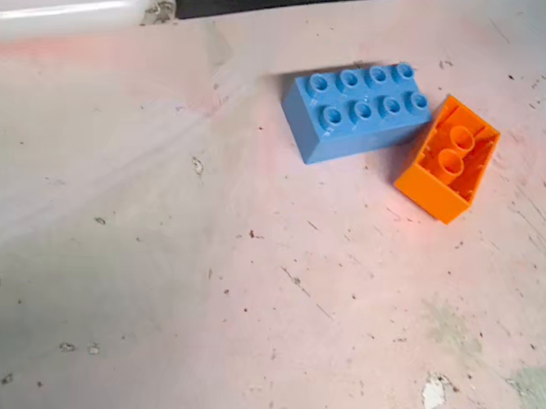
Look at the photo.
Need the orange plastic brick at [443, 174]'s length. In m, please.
around 0.053m

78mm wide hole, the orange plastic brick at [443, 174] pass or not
yes

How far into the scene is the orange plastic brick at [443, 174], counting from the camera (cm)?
around 25.2cm

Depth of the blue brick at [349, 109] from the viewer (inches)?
around 9.7in

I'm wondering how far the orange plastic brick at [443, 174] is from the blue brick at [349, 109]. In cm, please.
around 5.1cm

